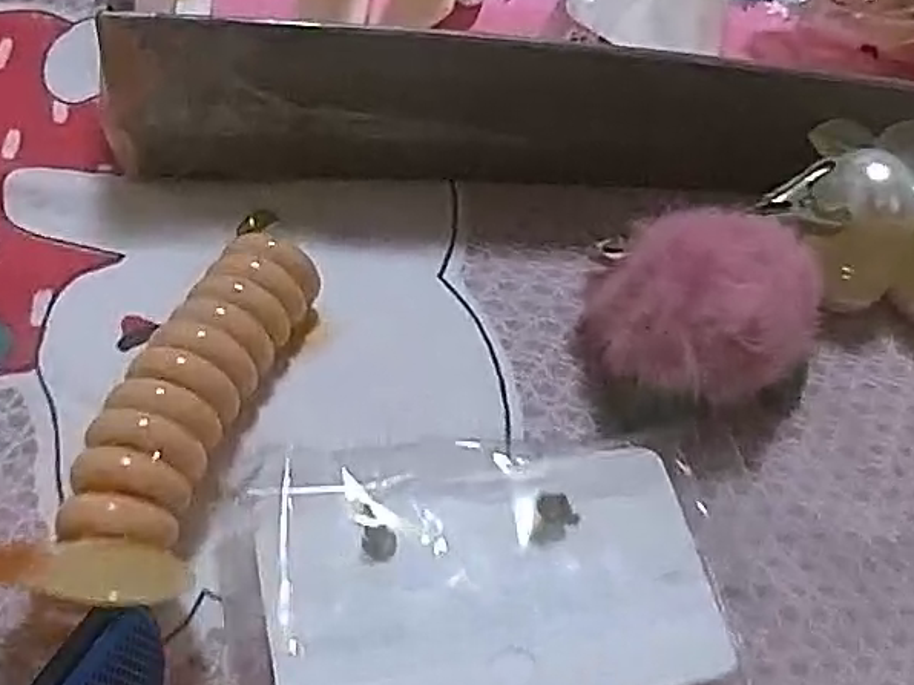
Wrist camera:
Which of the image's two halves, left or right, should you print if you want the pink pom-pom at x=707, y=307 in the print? right
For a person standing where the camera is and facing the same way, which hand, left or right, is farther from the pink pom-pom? left
